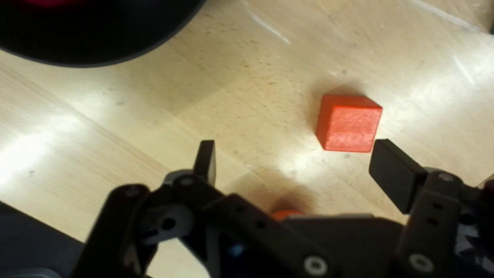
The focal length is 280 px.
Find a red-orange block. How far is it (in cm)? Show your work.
Pixel: (350, 113)
Endpoints: (318, 121), (377, 125)
Size in pixels = √((377 − 318)² + (125 − 121)²) = 59 px
Physical size ≈ 4.3 cm
Depth = focal length × physical size / size in pixels = 280 × 4.3 / 59 = 20.4 cm
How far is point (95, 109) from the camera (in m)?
0.23
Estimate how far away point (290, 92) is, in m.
0.22
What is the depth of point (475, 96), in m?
0.23
